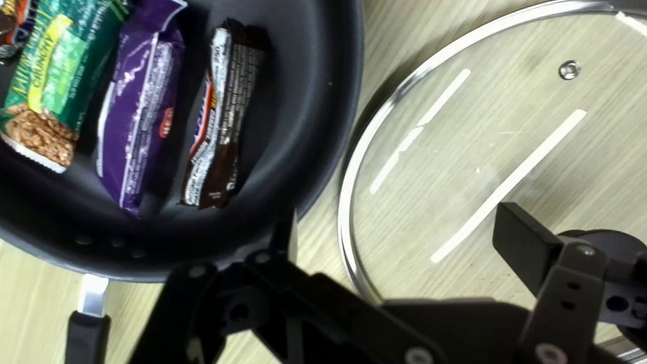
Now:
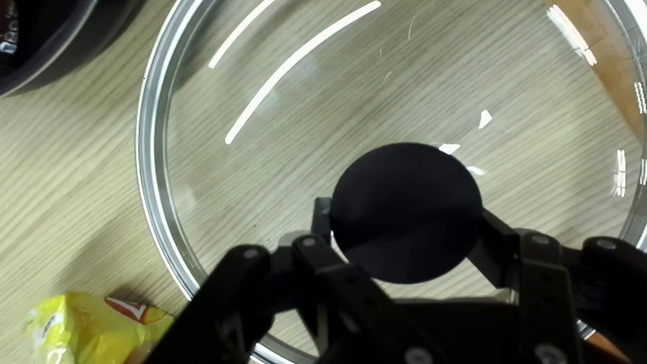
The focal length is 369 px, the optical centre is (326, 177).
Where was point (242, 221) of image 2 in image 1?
[459, 264]
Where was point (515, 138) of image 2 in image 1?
out of view
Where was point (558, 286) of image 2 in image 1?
on the gripper
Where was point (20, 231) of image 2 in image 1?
hidden
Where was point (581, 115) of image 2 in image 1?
out of view
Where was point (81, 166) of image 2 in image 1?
[302, 257]
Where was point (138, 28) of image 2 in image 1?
hidden
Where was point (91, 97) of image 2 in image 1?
hidden
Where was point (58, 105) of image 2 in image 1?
hidden
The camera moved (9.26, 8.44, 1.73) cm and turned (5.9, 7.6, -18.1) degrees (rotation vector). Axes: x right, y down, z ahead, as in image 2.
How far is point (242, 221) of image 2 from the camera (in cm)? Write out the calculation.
In image 1: (459, 264)
Lens distortion: small
With the camera's turn undone = (459, 264) rotated by (-5.9, -7.6, 18.1) degrees = (371, 331)
Parallax in x = 371 - 242 = 129 px
Pixels from centre = 371 - 326 = 45 px
Depth = (focal length * move right - pixels from centre * move ahead) / parallax = (369 * 9.26 - 45 * 1.73) / 129 = (3416.94 - 77.85) / 129 = 3339.09 / 129 = 25.9 cm
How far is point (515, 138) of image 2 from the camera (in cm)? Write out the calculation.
In image 1: out of view, so can't triangulate
Depth by eye ≈ 22.8 cm
